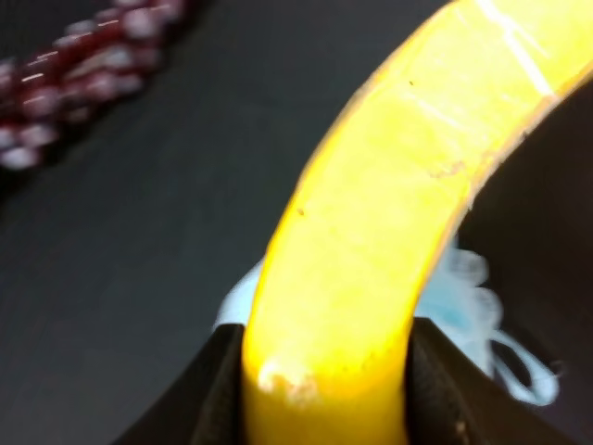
The distance between the lens and the surface at [356, 338] is nine centimetres.
The range from the camera to the surface at [310, 256] is nine centimetres.
The distance between the lens and the surface at [334, 303] is nine centimetres.
The distance between the lens and the surface at [560, 285] is thirty-three centimetres.
The surface at [18, 275] has a depth from the camera of thirty-five centimetres.
Relative to the camera, the surface at [145, 395] sits at a depth of thirty-five centimetres.
Measured from the camera, the surface at [55, 250] is thirty-five centimetres away.
